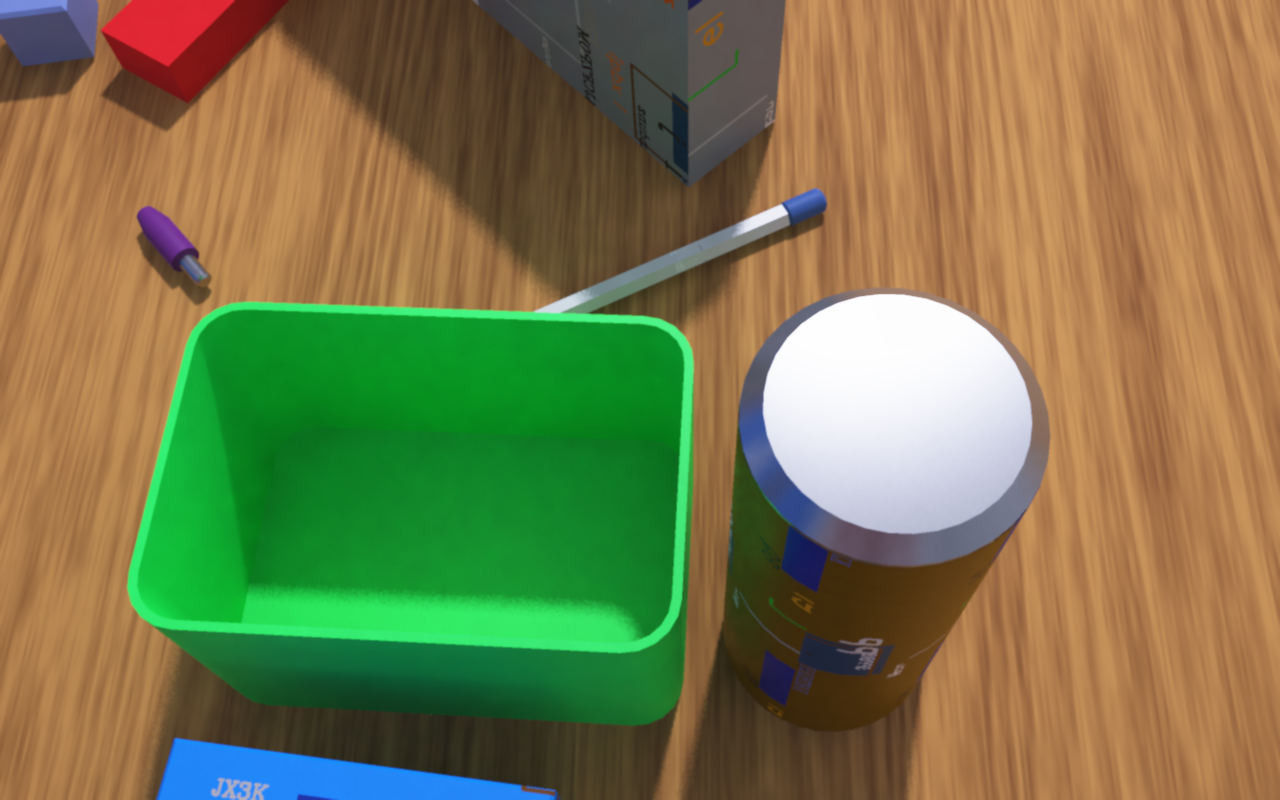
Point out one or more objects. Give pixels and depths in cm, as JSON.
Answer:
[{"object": "bin", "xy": [427, 510], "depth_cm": 35.3}, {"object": "pencil", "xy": [692, 254], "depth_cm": 38.2}]

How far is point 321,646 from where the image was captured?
27.6 cm

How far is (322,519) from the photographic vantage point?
1.157 feet

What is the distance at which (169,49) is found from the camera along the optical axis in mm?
411

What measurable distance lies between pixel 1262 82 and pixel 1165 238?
0.072m

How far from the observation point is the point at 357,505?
0.354 metres

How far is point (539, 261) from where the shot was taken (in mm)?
391

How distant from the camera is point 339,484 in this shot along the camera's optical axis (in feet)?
1.172

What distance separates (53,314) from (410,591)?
0.148 meters

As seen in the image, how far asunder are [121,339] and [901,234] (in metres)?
0.238

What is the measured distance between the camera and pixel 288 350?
32.4 cm

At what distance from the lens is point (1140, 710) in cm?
32.4

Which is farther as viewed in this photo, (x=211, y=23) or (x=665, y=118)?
(x=211, y=23)

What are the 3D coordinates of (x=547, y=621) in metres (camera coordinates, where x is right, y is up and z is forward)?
(-0.024, -0.058, 0.337)

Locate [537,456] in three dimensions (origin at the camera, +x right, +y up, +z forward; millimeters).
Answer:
(-29, -16, 359)

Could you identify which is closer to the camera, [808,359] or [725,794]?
[808,359]

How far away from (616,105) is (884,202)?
8.9 cm

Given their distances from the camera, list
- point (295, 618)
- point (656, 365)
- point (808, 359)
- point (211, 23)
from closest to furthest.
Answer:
point (808, 359)
point (656, 365)
point (295, 618)
point (211, 23)
